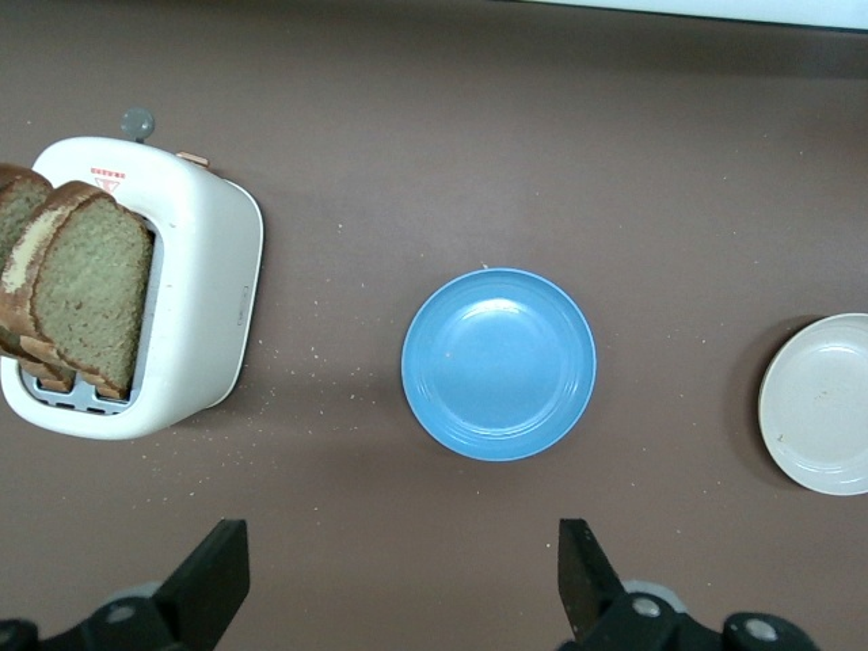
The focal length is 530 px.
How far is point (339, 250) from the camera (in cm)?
54.3
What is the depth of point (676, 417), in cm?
57.1
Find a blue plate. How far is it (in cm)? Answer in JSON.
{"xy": [498, 362], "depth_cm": 55.1}
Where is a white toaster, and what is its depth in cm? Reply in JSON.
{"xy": [204, 220], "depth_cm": 39.2}
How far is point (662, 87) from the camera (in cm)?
54.4
